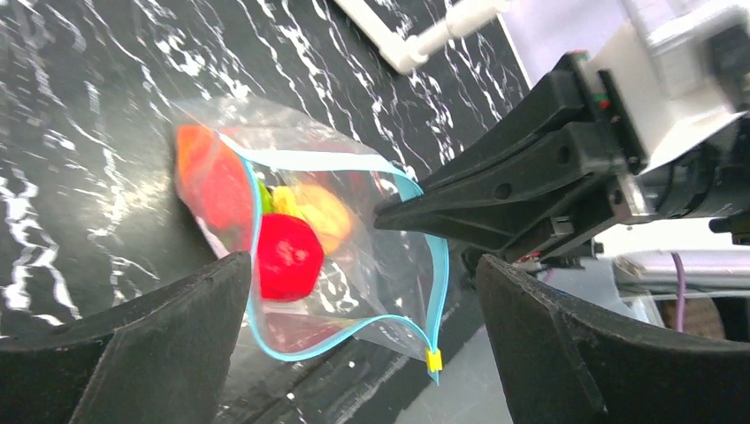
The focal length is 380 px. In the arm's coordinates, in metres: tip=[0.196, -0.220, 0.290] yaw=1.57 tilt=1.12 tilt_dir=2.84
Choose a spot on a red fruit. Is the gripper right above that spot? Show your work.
Red fruit: at (287, 257)
Going straight down, the gripper lands at: (217, 270)
Gap right in the image ≈ 0.026 m
Gap up in the image ≈ 0.008 m
Image right, in the arm's axes = (cos(yaw), sin(yaw)) = (cos(1.57), sin(1.57)) = (0.001, 1.000)
Image up, in the arm's axes = (-sin(yaw), cos(yaw)) = (-1.000, 0.001)
Move = gap right · image right + gap up · image up = 0.026 · (0.001, 1.000) + 0.008 · (-1.000, 0.001) = (-0.008, 0.026) m
Target = tip + move = (0.196, -0.220) + (-0.008, 0.026) = (0.188, -0.194) m
Length of the move = √((-0.008)² + 0.026²) = 0.027 m
Lined up (within 0.02 m)? 0.027 ≥ 0.02, so no
